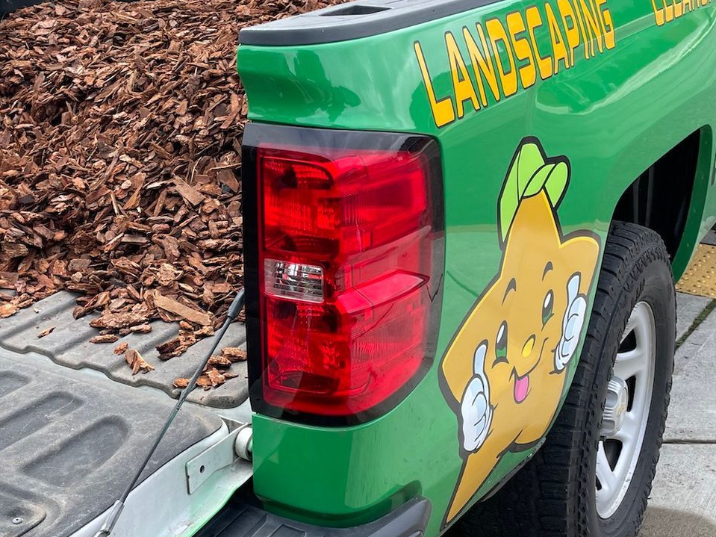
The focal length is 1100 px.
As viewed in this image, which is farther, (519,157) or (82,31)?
(82,31)

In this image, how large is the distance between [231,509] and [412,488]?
322mm

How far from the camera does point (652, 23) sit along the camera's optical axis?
273 cm

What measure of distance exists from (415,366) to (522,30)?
0.69 meters

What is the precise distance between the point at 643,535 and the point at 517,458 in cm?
114

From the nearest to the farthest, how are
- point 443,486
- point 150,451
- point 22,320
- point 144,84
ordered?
1. point 150,451
2. point 443,486
3. point 22,320
4. point 144,84

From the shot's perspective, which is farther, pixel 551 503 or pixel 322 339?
pixel 551 503

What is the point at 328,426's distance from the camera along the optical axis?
6.08ft

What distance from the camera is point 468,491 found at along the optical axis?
2235 mm

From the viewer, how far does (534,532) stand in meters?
2.76

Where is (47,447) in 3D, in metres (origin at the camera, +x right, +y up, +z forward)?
(-0.55, -0.32, 1.93)

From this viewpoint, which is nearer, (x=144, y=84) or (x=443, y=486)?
(x=443, y=486)

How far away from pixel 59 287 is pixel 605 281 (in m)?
1.31

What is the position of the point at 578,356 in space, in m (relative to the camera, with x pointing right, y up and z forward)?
(0.49, -0.20, 2.61)

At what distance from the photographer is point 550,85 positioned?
2.23 m

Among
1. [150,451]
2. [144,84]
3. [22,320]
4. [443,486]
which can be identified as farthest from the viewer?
[144,84]

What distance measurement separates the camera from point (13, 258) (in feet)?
9.06

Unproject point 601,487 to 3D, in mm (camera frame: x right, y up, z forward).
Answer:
(641, -581, 3095)

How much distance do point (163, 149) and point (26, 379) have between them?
1.04 meters

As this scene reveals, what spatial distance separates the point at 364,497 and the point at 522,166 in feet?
2.27

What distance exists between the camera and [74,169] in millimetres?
3078

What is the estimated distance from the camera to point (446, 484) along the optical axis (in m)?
2.11

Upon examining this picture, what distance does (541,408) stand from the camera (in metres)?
2.44
